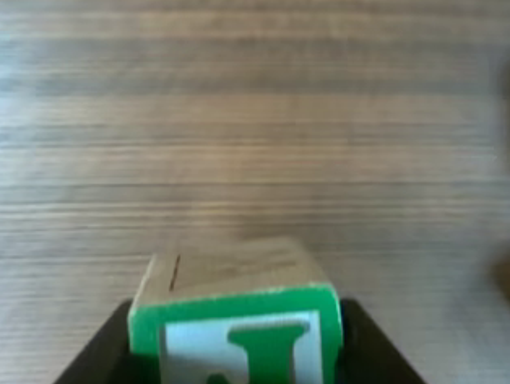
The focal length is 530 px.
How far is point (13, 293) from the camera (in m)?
0.13
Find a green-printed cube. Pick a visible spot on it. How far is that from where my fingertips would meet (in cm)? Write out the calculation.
Where the fingertips would meet: pixel (239, 329), depth ≈ 9.5 cm
Green-printed cube: pixel (234, 318), depth ≈ 6.9 cm
Forward = object depth - fingertip depth = 6.9 - 9.5 = -2.6 cm
Right of the fingertips ≈ 0.0 cm
Down from the fingertips ≈ -1.1 cm
Total distance = √(forward² + right² + down²) = √((-2.6)² + 0.0² + (-1.1)²) = 2.8 cm
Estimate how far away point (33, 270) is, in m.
0.13
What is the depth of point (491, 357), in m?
0.14
